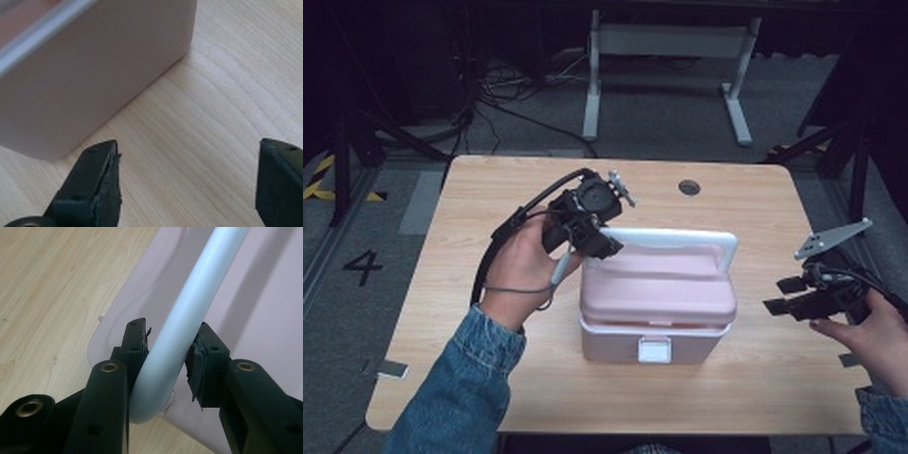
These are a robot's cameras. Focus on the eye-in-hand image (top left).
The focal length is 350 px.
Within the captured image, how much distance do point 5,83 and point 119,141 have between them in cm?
12.5

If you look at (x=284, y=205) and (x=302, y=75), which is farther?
(x=302, y=75)

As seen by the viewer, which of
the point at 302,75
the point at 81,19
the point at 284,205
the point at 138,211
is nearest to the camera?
the point at 284,205

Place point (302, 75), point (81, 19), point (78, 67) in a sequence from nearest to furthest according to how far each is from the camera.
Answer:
point (81, 19), point (78, 67), point (302, 75)

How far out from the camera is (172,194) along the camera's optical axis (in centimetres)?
23.2

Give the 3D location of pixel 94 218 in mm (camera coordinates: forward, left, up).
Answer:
(72, 12, -22)

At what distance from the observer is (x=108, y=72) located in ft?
0.618

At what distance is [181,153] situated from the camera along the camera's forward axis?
0.240 metres

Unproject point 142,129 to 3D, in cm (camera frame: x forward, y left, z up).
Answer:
(24.7, 0.7, -1.2)

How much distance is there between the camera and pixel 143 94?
10.04 inches

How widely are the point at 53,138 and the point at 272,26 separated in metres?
0.181

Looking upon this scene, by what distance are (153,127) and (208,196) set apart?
0.062 metres

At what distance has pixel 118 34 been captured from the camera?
16.4 cm

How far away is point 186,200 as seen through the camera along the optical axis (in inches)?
9.07

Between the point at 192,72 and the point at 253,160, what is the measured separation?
7.8cm

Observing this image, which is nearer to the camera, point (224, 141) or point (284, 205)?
point (284, 205)

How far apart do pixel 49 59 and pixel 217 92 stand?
144mm

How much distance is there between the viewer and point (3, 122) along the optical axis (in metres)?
0.153

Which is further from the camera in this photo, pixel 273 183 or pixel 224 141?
pixel 224 141

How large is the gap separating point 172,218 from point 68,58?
5.20 inches

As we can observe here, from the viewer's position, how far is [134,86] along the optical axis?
23.3cm

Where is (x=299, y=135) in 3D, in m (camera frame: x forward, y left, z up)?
(0.239, -0.104, -0.016)

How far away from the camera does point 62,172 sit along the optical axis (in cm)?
24.1
